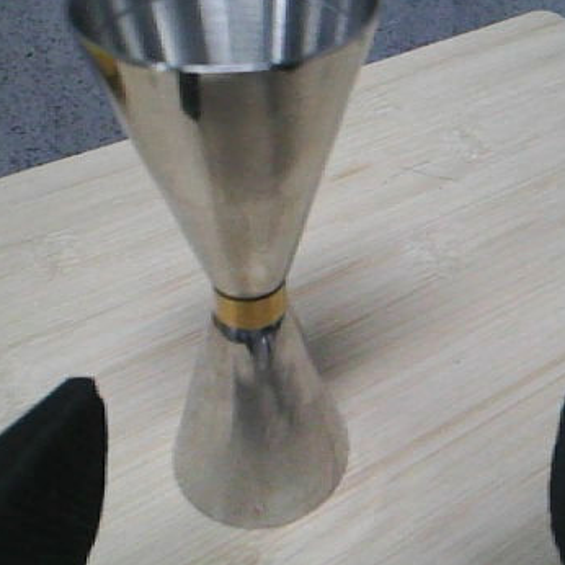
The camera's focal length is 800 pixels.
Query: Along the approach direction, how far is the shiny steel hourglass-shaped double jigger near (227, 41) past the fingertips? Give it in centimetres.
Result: 4.2 centimetres
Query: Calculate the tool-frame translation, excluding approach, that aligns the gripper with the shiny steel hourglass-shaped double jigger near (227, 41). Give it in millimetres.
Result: left by 17 millimetres, then up by 50 millimetres
